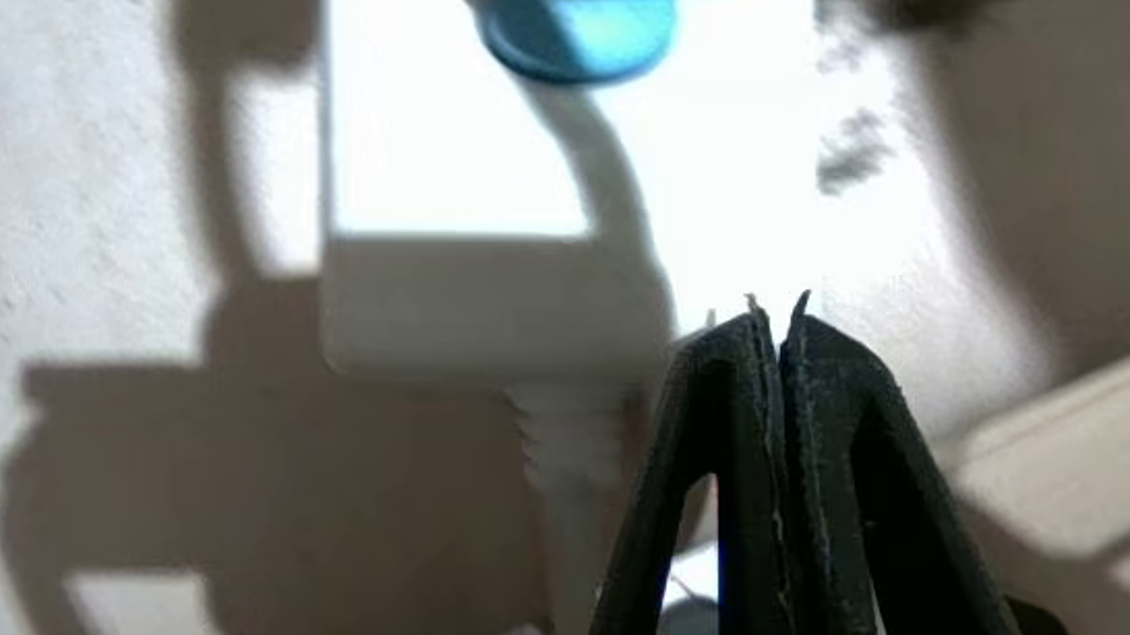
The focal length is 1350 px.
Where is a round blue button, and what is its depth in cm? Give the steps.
Pixel: (576, 15)
Edge pixels: (481, 19), (675, 19)
Span in the image = 675 - 481 = 194 px
True span ≈ 2.0 cm
Depth = focal length × true span / span in the image = 1350 × 2.0 / 194 = 13.9 cm
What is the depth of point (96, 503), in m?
0.168
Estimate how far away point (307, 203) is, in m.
0.173
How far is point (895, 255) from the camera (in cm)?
18.4
